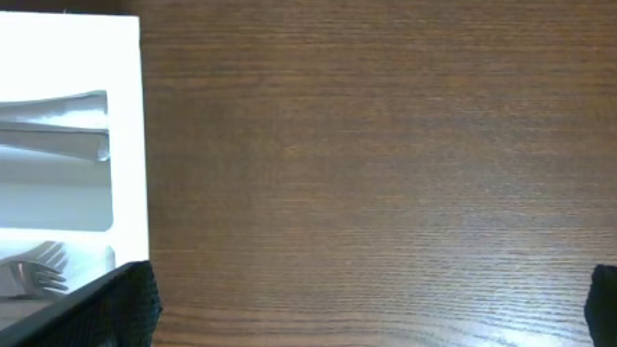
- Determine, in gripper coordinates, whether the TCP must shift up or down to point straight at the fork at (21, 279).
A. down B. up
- A
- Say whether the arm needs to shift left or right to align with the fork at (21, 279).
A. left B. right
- A
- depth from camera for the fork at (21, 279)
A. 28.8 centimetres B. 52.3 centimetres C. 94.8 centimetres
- A
